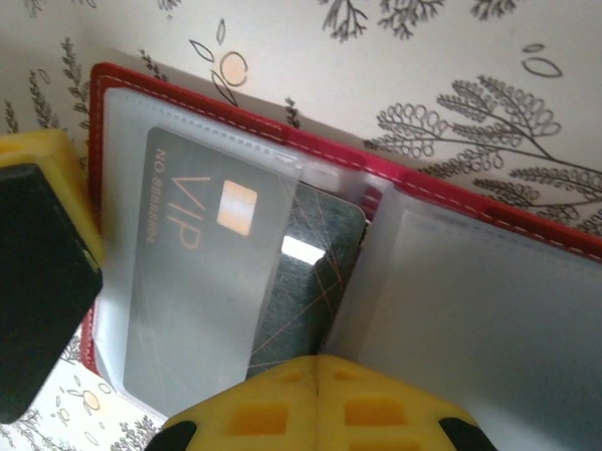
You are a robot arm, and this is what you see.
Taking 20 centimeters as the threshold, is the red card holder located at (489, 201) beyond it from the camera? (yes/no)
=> No
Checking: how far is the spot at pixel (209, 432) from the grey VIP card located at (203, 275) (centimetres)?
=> 4.5 centimeters
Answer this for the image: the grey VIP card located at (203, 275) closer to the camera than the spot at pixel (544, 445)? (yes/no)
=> No
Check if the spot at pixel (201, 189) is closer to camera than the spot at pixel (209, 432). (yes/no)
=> No
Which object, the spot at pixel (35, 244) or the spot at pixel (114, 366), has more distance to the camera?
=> The spot at pixel (114, 366)
